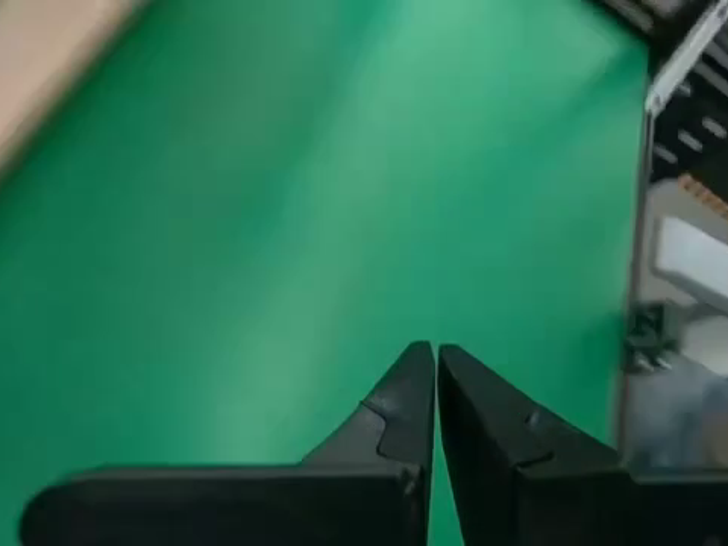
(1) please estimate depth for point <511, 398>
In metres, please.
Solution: 0.074 metres
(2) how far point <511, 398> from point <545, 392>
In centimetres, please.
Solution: 38.1 centimetres
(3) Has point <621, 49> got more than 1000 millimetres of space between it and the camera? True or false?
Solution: false
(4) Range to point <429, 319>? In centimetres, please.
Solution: 39.8 centimetres
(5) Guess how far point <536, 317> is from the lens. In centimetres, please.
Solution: 44.1 centimetres
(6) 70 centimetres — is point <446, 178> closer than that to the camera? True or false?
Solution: true
